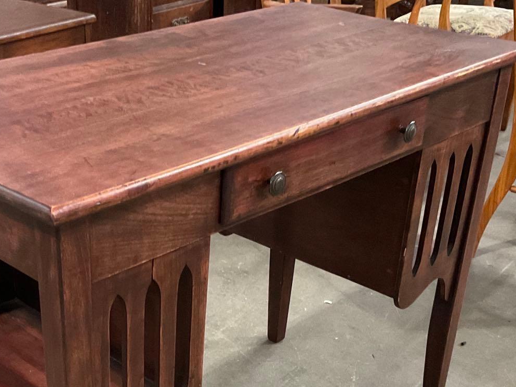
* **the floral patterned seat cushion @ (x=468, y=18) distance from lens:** 420 cm
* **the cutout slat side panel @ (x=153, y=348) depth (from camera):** 210 cm
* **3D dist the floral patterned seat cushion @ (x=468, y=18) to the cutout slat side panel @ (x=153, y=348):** 262 cm
